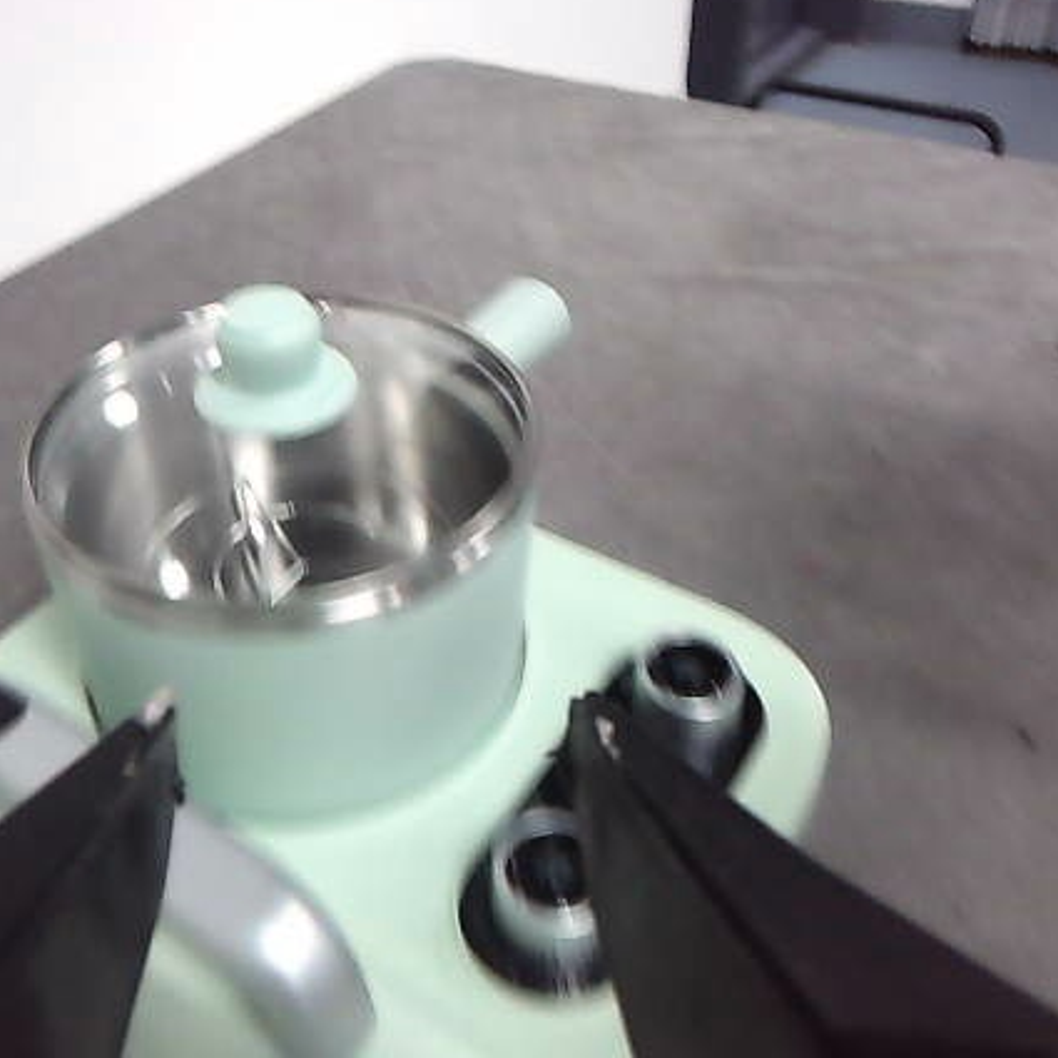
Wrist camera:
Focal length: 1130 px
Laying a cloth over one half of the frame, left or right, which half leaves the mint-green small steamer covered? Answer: left
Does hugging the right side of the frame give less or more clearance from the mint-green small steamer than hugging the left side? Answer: more
